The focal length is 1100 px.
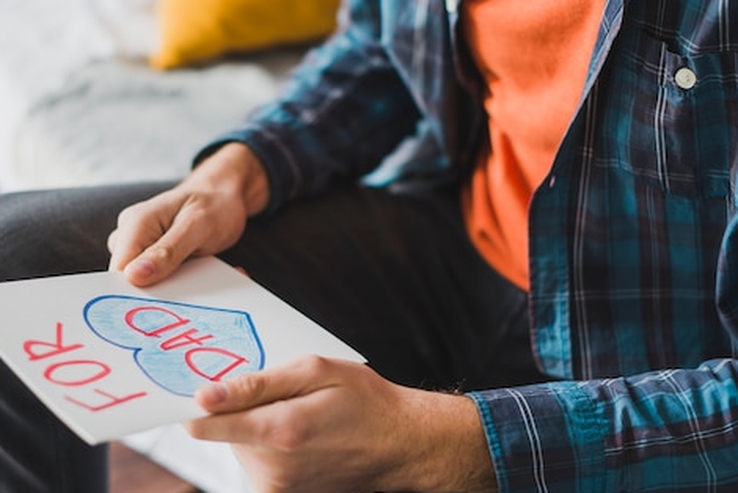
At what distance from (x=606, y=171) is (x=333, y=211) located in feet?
1.02

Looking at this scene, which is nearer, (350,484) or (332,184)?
(350,484)

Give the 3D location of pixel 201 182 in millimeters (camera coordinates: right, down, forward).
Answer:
(-154, -59, 1015)

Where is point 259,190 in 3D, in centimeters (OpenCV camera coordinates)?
(-10, -5, 105)

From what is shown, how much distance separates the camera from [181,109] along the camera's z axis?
1.43m

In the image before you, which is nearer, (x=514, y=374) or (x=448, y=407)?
(x=448, y=407)

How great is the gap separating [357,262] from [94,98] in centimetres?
54

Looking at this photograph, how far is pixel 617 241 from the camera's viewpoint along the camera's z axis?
2.97ft

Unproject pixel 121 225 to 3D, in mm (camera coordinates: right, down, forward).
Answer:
(-211, -18, 944)

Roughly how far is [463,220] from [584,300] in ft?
0.73

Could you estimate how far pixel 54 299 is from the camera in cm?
83

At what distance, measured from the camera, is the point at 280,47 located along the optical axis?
1545 mm

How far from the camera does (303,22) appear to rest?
4.89ft

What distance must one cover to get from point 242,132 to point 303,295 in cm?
18

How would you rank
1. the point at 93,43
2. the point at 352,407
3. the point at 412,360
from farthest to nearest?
the point at 93,43 → the point at 412,360 → the point at 352,407

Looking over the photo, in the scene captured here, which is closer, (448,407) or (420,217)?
(448,407)

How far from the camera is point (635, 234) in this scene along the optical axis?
0.90 m

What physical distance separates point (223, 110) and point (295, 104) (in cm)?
32

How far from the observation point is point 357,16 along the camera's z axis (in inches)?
45.3

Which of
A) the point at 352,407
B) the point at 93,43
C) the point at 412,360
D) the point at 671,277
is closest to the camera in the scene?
the point at 352,407

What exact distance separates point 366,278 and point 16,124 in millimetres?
598

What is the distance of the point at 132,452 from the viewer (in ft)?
4.71

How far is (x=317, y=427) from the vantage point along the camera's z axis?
731 mm
